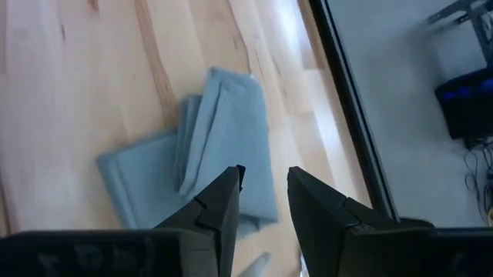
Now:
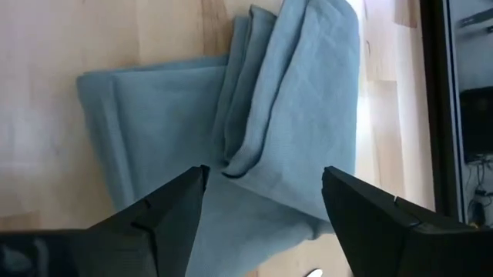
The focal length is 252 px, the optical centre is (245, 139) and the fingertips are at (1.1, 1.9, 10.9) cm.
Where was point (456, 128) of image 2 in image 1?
[368, 134]
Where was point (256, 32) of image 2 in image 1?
[189, 112]
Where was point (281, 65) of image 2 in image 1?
[206, 129]
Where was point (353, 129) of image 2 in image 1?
[268, 159]
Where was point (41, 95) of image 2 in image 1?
[78, 171]
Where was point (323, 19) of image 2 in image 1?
[231, 94]
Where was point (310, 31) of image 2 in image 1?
[223, 104]
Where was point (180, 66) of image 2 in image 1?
[150, 140]
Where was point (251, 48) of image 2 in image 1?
[188, 123]
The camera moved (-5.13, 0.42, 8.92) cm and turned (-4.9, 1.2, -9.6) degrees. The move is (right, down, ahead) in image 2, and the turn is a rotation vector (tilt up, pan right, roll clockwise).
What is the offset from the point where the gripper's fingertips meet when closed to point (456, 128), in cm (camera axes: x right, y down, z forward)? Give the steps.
In image 1: (368, 134)
Lens distortion: small
Without the rotation = (368, 134) rotated by (4.9, -1.2, 9.6) degrees = (363, 133)
Shift in x = 363 − 456 = -93 px
Pixels from centre = 363 − 245 = 118 px
Depth = (focal length × move right − pixels from centre × move ahead) ÷ shift = (252 × (-5.13) − 118 × 8.92) ÷ (-93) = (-1292.76 − 1052.56) ÷ (-93) = -2345.32 ÷ (-93) = 25.2 cm
Right of the camera ≈ 21.5 cm
Down from the camera ≈ -1.1 cm
From the fingertips = (right, down, depth) − fingertips = (21.5, -1.1, 25.2) − (1.1, 1.9, 10.9) = (20.4, -3.0, 14.3) cm
If I closed now, would that point be between the fingertips? no
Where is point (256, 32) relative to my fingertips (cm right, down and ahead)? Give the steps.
In image 1: (189, 112)
Lens distortion: small
Without the rotation = (189, 112) rotated by (4.9, -1.2, 9.6) degrees = (190, 80)
Shift in x = 190 − 256 = -66 px
Pixels from centre = 190 − 245 = -55 px
Depth = (focal length × move right − pixels from centre × move ahead) ÷ shift = (252 × (-5.13) − (-55) × 8.92) ÷ (-66) = (-1292.76 − (-490.6)) ÷ (-66) = -802.16 ÷ (-66) = 12.2 cm
Right of the camera = (x − centre x) × depth ÷ focal length = (256 − 245) × 12.2 ÷ 252 = 0.5 cm
Down from the camera = (y − centre y) × depth ÷ focal length = (32 − 139) × 12.2 ÷ 252 = -5.2 cm
From the fingertips = (right, down, depth) − fingertips = (0.5, -5.2, 12.2) − (1.1, 1.9, 10.9) = (-0.6, -7.1, 1.3) cm
If I closed now, would that point be between the fingertips? no
